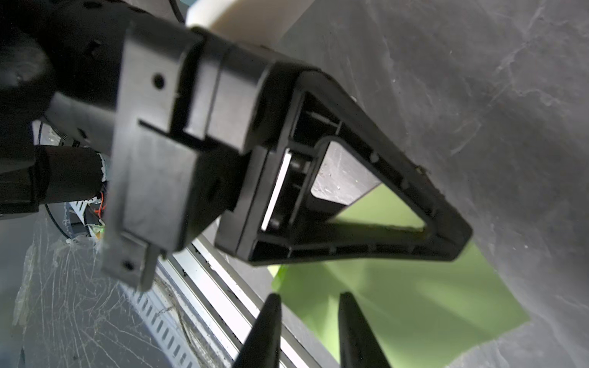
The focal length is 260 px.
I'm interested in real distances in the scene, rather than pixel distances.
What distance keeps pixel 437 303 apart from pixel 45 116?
16.3 centimetres

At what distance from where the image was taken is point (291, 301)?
118 mm

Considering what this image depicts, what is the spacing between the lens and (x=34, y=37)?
0.278 feet

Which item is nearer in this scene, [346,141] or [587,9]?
[346,141]

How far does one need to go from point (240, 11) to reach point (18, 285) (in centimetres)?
66.1

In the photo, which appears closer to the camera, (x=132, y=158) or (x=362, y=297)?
(x=132, y=158)

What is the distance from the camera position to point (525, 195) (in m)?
0.16

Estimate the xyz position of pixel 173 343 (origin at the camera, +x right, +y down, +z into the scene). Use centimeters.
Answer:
(-13.8, 16.9, 31.3)

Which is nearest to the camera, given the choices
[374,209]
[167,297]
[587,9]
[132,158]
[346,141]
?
[132,158]

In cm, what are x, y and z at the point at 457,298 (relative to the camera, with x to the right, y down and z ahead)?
(6.6, 4.3, 10.6)

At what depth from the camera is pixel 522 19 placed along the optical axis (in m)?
0.16

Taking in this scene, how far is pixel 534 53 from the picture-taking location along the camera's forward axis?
0.16m

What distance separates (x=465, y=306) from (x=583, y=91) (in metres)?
0.15

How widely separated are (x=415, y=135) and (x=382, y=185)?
0.12 metres

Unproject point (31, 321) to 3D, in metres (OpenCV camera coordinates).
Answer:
(-0.440, 0.213, 0.462)

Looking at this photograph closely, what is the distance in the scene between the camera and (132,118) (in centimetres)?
5.4

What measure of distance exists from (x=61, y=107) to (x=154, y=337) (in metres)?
0.32

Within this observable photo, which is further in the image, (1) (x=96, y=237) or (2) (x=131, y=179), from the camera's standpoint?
(1) (x=96, y=237)

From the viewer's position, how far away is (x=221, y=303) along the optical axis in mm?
281

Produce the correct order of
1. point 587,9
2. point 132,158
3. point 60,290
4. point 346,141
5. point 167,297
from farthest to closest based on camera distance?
point 60,290 > point 167,297 > point 587,9 > point 346,141 > point 132,158

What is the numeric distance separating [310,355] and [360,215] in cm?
18.6

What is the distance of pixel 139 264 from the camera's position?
0.227ft

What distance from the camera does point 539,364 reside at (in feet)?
0.55
